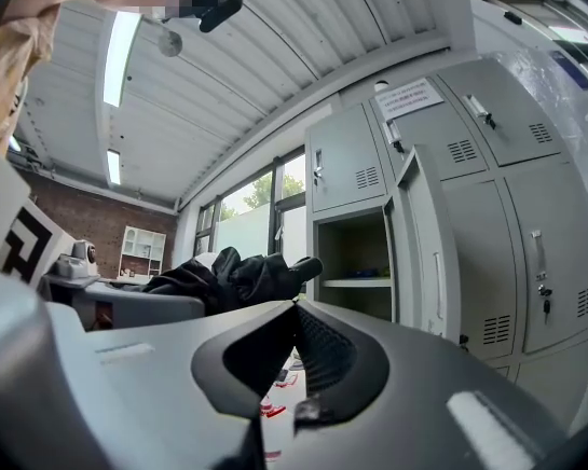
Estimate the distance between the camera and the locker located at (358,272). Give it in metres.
0.761 metres

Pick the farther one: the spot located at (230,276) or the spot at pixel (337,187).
the spot at pixel (337,187)

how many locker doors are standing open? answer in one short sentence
one locker door is standing open.

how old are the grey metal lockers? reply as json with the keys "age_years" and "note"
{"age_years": null, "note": "can't tell their age from a photo"}

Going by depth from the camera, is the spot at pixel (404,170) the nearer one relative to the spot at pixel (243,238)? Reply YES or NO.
YES

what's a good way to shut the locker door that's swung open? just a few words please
push it gently by its edge

